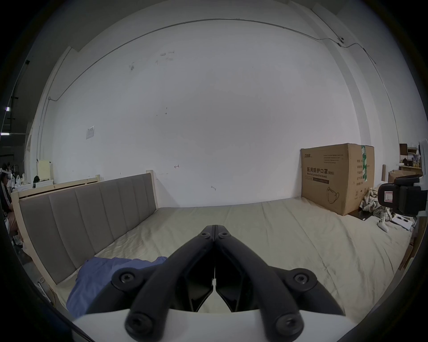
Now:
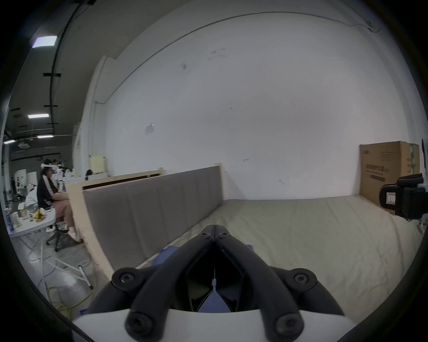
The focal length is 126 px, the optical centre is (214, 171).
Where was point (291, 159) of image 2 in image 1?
[222, 165]
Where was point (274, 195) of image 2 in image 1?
[207, 201]
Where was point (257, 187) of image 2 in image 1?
[189, 194]
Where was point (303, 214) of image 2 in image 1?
[232, 221]
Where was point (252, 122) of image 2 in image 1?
[184, 128]
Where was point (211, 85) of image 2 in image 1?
[151, 89]
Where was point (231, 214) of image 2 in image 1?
[158, 224]
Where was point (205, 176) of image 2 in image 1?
[131, 185]
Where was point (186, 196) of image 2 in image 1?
[109, 206]
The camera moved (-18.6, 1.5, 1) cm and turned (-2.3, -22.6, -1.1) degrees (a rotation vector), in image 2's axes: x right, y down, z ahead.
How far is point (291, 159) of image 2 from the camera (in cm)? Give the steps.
Match in image 1: (222, 165)
Lens distortion: too large to triangulate
Depth by eye ≈ 100.3 cm
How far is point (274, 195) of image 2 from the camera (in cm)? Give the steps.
Match in image 1: (207, 201)
Lens distortion: too large to triangulate
Depth by eye ≈ 109.7 cm
